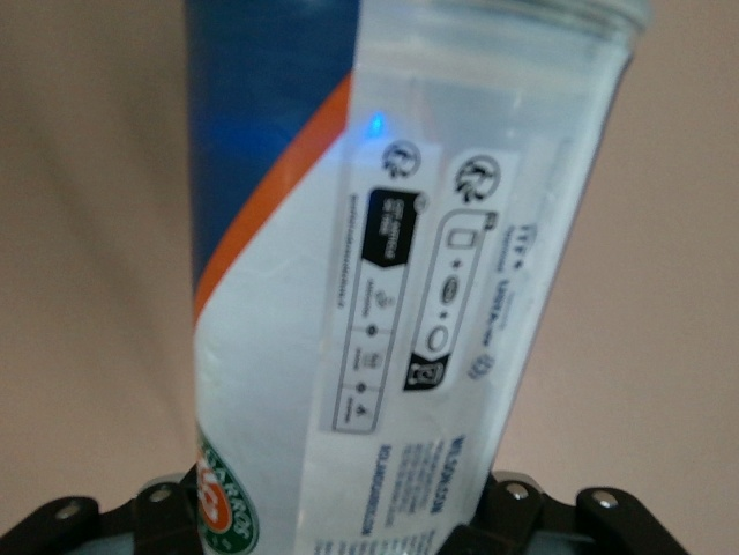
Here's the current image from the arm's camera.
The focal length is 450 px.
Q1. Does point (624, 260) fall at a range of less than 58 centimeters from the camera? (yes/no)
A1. yes

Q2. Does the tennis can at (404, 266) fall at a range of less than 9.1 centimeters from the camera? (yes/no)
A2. yes

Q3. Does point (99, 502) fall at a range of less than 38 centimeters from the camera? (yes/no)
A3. yes

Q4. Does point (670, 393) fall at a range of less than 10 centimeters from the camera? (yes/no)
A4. no

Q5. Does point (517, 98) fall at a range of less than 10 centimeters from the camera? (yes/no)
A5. yes

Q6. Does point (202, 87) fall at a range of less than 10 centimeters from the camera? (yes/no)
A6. yes

